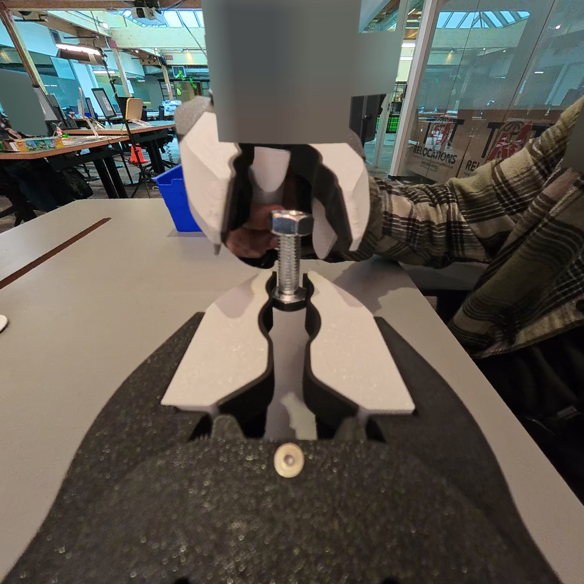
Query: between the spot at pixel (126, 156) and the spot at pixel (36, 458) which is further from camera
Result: The spot at pixel (126, 156).
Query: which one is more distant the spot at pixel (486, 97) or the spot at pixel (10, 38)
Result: Farther: the spot at pixel (10, 38)
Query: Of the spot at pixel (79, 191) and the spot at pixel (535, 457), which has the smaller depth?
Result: The spot at pixel (535, 457) is nearer the lens.
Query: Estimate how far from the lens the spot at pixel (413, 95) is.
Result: That's 3.26 m.
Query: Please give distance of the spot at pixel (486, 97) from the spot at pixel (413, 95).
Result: 0.95 m
